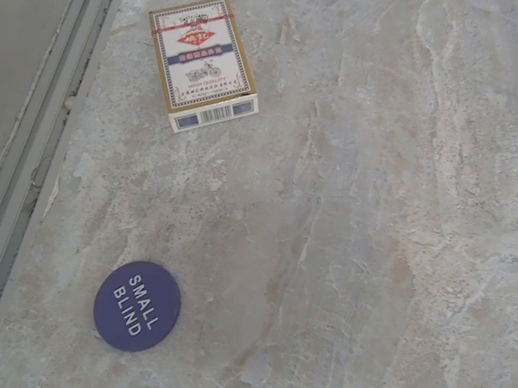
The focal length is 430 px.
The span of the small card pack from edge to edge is 0.06 meters.
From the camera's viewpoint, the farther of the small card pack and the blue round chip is the small card pack.
